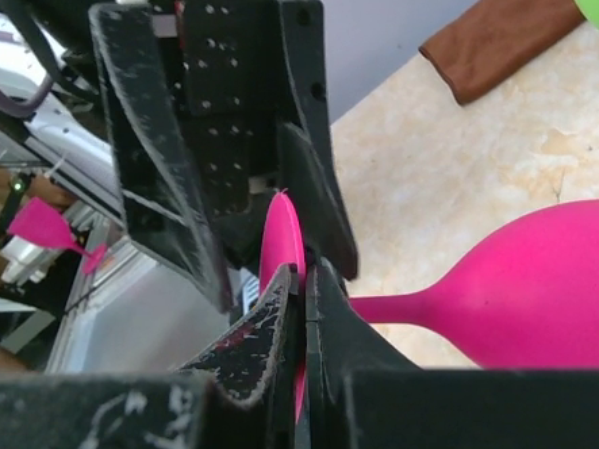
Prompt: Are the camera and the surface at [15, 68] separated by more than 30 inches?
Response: no

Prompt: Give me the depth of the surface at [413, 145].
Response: 0.608 meters

